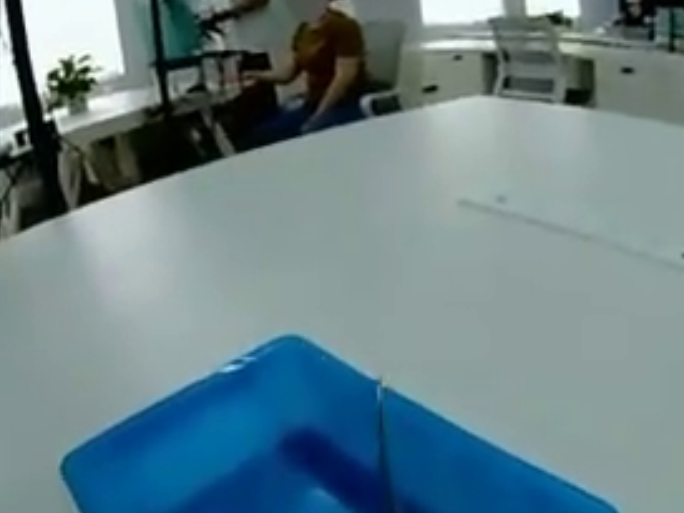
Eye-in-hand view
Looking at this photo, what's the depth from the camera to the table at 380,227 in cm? 48.8
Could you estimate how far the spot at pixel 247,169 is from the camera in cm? 75.3
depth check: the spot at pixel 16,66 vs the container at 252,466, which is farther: spot at pixel 16,66
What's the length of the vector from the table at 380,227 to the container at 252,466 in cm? 29.5
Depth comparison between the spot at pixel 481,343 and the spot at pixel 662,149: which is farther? spot at pixel 662,149
